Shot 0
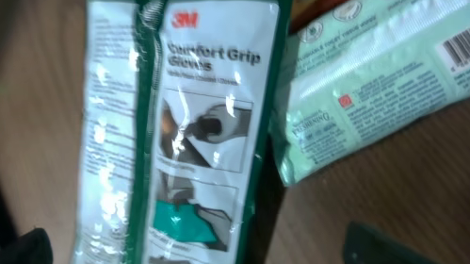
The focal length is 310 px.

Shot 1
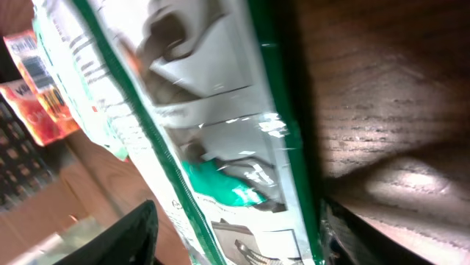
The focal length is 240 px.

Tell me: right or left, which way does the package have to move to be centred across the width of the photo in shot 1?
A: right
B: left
A: right
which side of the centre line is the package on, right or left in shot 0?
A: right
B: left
A: right
